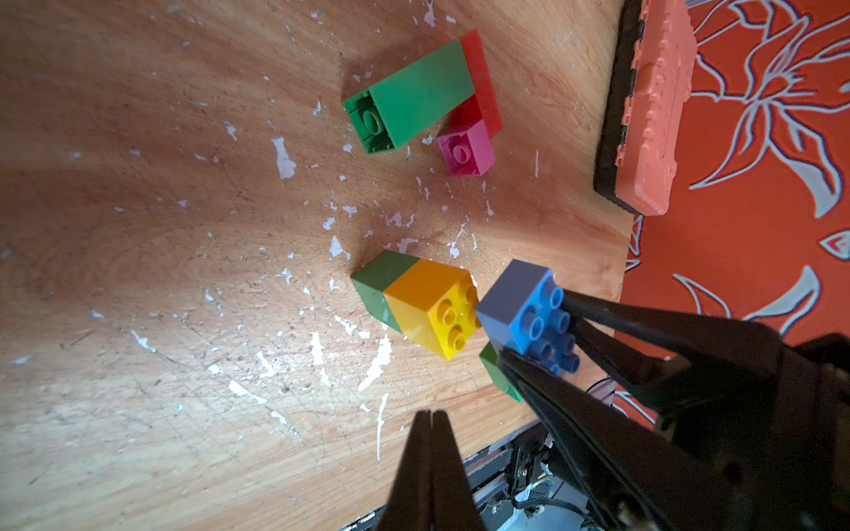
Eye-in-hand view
Operator: Width of the yellow brick at <432, 299> please. Answer in cm.
Robot: 4.7 cm
Operator: Tell me the distance between the camera and the yellow brick at <432, 299>. Answer in cm.
Robot: 14.2 cm
Operator: Figure out the length of the green brick at <408, 100>. Answer in cm.
Robot: 7.9 cm
